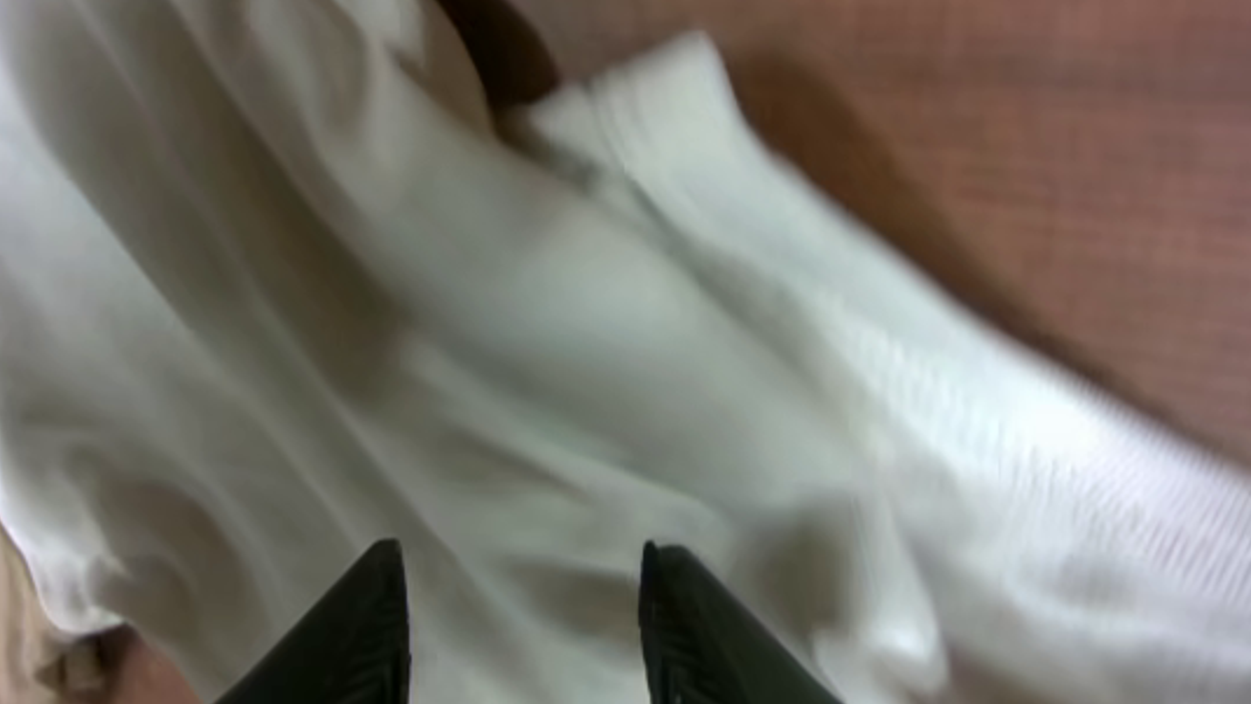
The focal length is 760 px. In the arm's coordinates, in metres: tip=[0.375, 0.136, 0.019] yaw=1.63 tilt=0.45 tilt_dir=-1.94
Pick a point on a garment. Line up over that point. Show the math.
Garment: pixel (298, 326)
Spot straight below the gripper: (617, 478)
Gap right in the image ~ -0.062 m
Gap up in the image ~ 0.019 m
Image right, in the arm's axes = (cos(yaw), sin(yaw)) = (cos(1.63), sin(1.63)) = (-0.059, 0.998)
Image up, in the arm's axes = (-sin(yaw), cos(yaw)) = (-0.998, -0.059)
Move = gap right * image right + gap up * image up = -0.062 * (-0.059, 0.998) + 0.019 * (-0.998, -0.059) = (-0.015, -0.063) m
Target = tip + move = (0.375, 0.136) + (-0.015, -0.063) = (0.360, 0.073) m
Distance to move = sqrt((-0.015)**2 + (-0.063)**2) = 0.065 m
Already lined up (within 0.02 m)? 0.065 >= 0.02, so no
